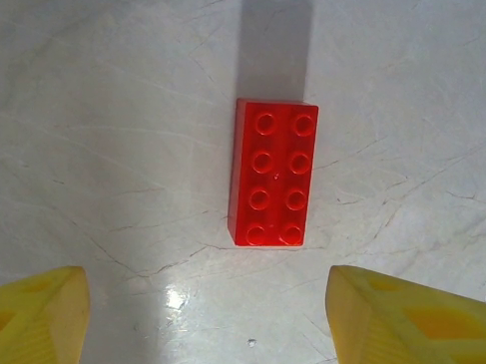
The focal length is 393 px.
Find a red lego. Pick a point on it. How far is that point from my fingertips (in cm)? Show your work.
Where the fingertips would meet: at (207, 288), depth: about 9.3 cm
Red lego: at (275, 171), depth: about 16.5 cm
Ahead = object depth - fingertip depth = 16.5 - 9.3 = 7.2 cm
Right of the fingertips: about 2.9 cm
Down from the fingertips: about -2.2 cm
Distance = sqrt(ahead^2 + right^2 + down^2) = sqrt(7.2^2 + 2.9^2 + (-2.2)^2) = 8.1 cm
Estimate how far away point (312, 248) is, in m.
0.20
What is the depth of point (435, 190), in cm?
20.0
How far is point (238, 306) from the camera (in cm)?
19.8
